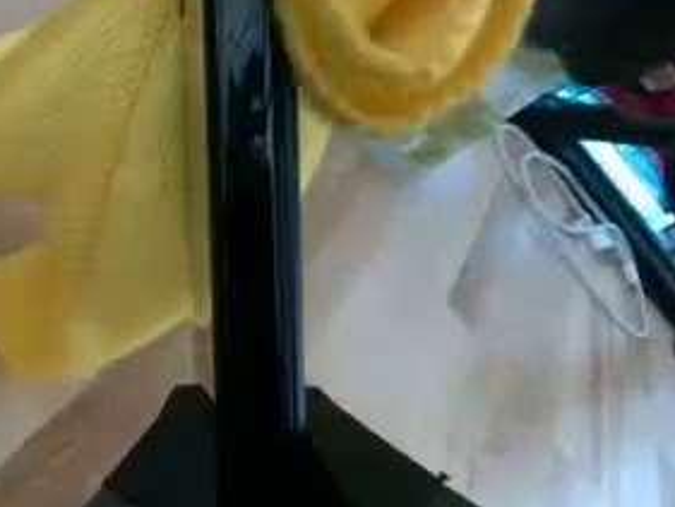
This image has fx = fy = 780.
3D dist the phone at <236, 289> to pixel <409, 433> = 10.8 inches
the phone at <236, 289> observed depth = 3.4 inches
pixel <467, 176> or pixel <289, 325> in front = pixel <289, 325>
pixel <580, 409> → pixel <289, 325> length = 18.0 inches
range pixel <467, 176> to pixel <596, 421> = 7.4 inches
